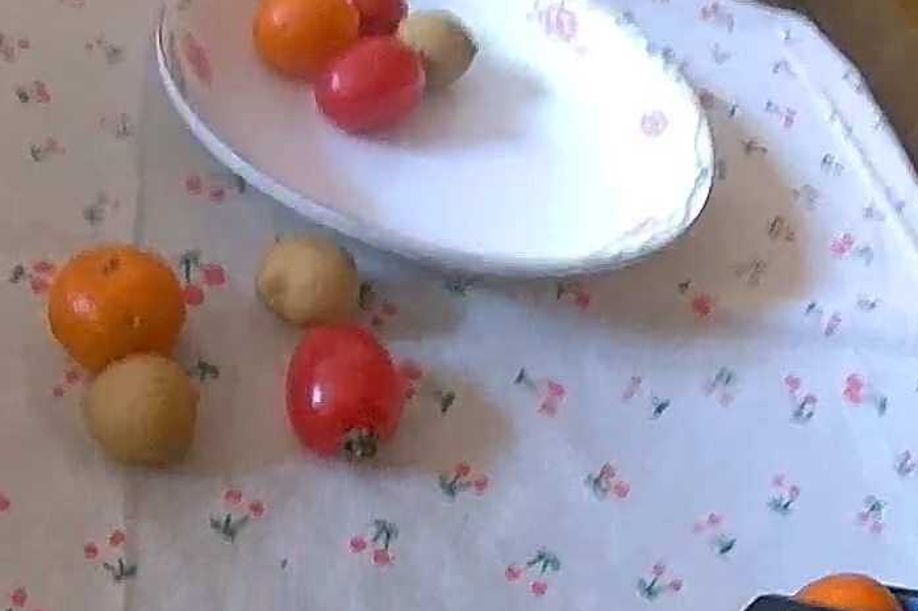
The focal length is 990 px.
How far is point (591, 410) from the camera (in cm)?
27.9
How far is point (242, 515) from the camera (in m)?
0.236
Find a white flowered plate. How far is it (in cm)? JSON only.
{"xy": [566, 158], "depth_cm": 33.1}
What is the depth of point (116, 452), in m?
0.225
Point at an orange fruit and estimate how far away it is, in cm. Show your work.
Position in the image: (112, 300)
Edge pixels: (50, 321), (180, 287)
Span in pixels = √((180 - 50)² + (321 - 287)²) = 134 px
Actual span ≈ 3.3 cm
Distance from the camera = focal length · actual span / span in pixels = 990 · 3.3 / 134 = 24.4 cm
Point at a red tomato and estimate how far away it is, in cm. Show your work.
Position in the image: (346, 394)
Edge pixels: (334, 456), (354, 326)
Span in pixels = √((354 - 334)² + (456 - 326)²) = 132 px
Actual span ≈ 3.3 cm
Distance from the camera = focal length · actual span / span in pixels = 990 · 3.3 / 132 = 24.8 cm
